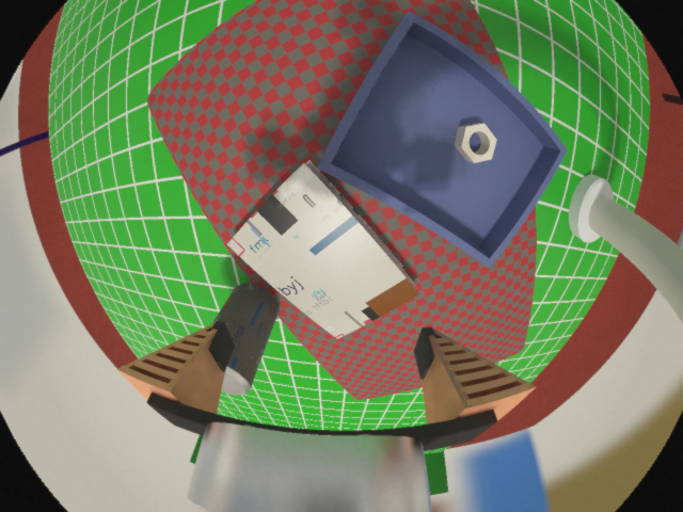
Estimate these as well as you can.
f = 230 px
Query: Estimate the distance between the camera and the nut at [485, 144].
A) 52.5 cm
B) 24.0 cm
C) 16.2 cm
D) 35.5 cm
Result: C
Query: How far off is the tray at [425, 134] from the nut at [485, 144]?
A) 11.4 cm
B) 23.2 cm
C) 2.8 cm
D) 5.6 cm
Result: D
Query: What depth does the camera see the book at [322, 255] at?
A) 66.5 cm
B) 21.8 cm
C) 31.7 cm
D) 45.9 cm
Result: B
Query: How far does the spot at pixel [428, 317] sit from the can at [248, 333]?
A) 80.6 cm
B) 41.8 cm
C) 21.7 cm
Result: C
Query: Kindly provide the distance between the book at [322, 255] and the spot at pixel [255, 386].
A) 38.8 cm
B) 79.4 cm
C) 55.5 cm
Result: A
